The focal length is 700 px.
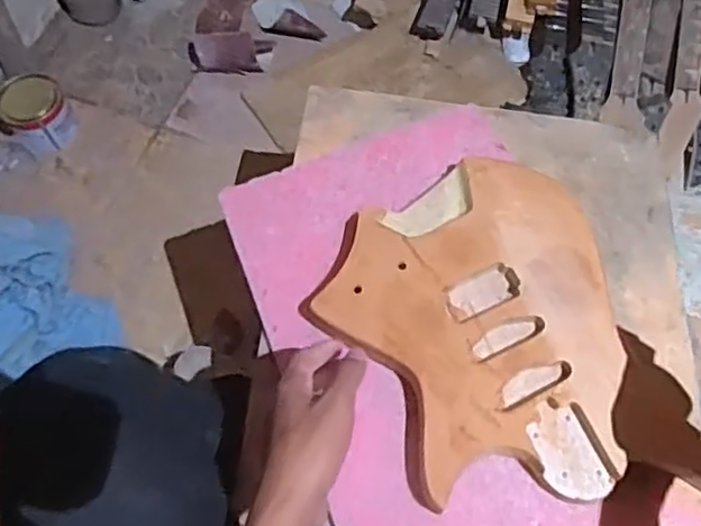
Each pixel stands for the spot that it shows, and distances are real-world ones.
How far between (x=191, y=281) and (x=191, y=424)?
0.636m

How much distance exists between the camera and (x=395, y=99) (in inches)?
33.36

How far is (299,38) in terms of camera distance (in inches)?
53.33

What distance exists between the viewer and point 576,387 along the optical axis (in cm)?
67.6

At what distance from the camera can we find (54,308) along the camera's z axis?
45.86 inches

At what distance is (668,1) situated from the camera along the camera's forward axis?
129.6cm

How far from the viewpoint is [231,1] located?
1368mm

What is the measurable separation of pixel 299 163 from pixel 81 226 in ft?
1.959

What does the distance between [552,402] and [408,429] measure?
0.138m

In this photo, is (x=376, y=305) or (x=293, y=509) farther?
(x=376, y=305)

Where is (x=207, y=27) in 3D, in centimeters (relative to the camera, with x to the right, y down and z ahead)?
(-28.6, -47.6, 135.8)

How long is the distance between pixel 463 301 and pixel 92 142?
0.870 meters

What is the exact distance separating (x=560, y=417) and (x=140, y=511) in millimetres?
381

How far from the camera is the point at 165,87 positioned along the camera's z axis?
1.350m

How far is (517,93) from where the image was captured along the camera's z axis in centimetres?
130.6

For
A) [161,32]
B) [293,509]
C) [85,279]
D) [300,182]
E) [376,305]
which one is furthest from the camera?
[161,32]

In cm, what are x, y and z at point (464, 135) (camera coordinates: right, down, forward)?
(13.9, -15.8, 82.7)

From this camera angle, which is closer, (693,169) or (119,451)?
(119,451)

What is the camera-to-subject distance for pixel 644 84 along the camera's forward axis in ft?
4.079

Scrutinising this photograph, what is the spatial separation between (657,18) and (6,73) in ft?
4.116

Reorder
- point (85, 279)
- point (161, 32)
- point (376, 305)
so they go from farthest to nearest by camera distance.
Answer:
point (161, 32) → point (85, 279) → point (376, 305)

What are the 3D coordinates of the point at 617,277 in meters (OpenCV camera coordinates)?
(0.294, 0.011, 0.766)

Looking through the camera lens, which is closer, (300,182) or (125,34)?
(300,182)
